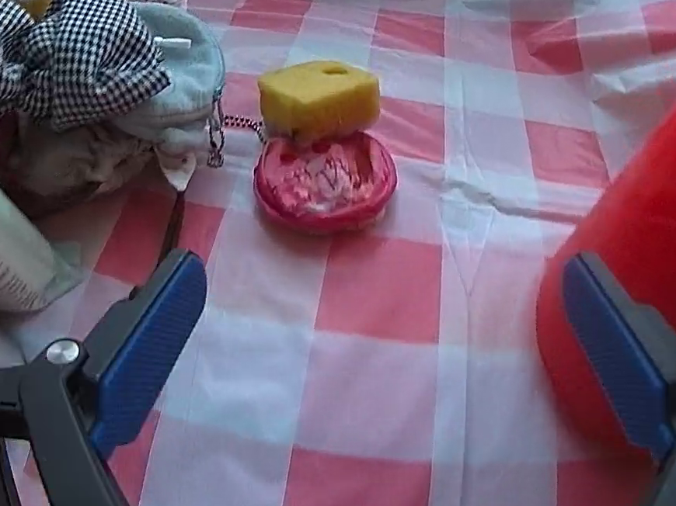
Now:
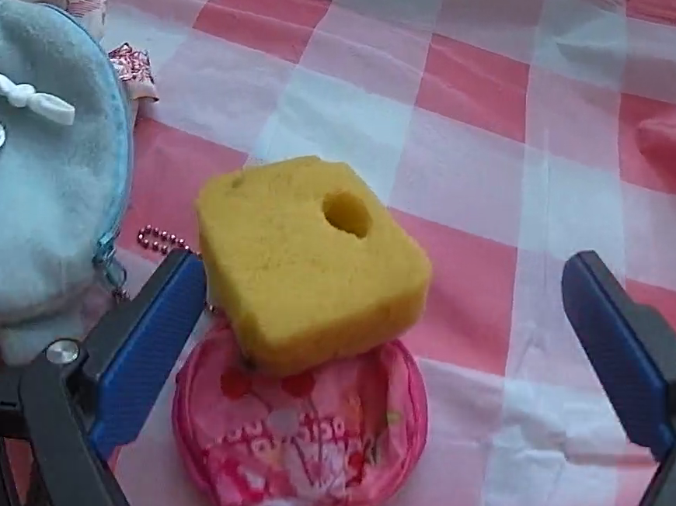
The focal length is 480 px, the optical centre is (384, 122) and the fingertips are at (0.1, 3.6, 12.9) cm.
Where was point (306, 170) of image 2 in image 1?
[313, 63]
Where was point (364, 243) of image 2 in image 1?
[346, 76]
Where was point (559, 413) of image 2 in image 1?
[485, 182]
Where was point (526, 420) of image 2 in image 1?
[463, 185]
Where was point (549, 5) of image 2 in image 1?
out of view
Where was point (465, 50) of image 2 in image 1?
[401, 14]
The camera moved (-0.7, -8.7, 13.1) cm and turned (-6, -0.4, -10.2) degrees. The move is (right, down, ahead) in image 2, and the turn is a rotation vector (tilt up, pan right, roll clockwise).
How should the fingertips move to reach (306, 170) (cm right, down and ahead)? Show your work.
In image 1: (313, 63)
Lens distortion: small
With the camera's turn undone = (313, 63) rotated by (6, 0.4, 10.2) degrees = (331, 0)
Shift in y = 0 - 170 = -170 px
Pixels from centre = 0 - 122 = -122 px
Depth = (focal length * move down - pixels from centre * move ahead) / shift = (480 * (-8.7) - (-122) * 13.1) / (-170) = (-4176 - (-1598.2)) / (-170) = -2577.8 / (-170) = 15.2 cm
Right of the camera = (x - centre x) * depth / focal length = (306 - 384) * 15.2 / 480 = -2.5 cm
Down from the camera = (y - centre y) * depth / focal length = (170 - 122) * 15.2 / 480 = 1.5 cm
Offset = (right, down, depth) - fingertips = (-2.5, 1.5, 15.2) - (0.1, 3.6, 12.9) = (-2.6, -2.1, 2.3) cm
Between the fingers? no
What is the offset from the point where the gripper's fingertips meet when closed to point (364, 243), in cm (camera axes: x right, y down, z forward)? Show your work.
In image 1: (346, 76)
Lens distortion: small
With the camera's turn undone = (346, 76) rotated by (6, 0.4, 10.2) degrees = (362, 19)
Shift in y = 19 - 243 = -224 px
Pixels from centre = 19 - 122 = -103 px
Depth = (focal length * move down - pixels from centre * move ahead) / shift = (480 * (-8.7) - (-103) * 13.1) / (-224) = (-4176 - (-1349.3)) / (-224) = -2826.7 / (-224) = 12.6 cm
Right of the camera = (x - centre x) * depth / focal length = (364 - 384) * 12.6 / 480 = -0.5 cm
Down from the camera = (y - centre y) * depth / focal length = (243 - 122) * 12.6 / 480 = 3.2 cm
Offset = (right, down, depth) - fingertips = (-0.5, 3.2, 12.6) - (0.1, 3.6, 12.9) = (-0.6, -0.4, -0.3) cm
Between the fingers? yes
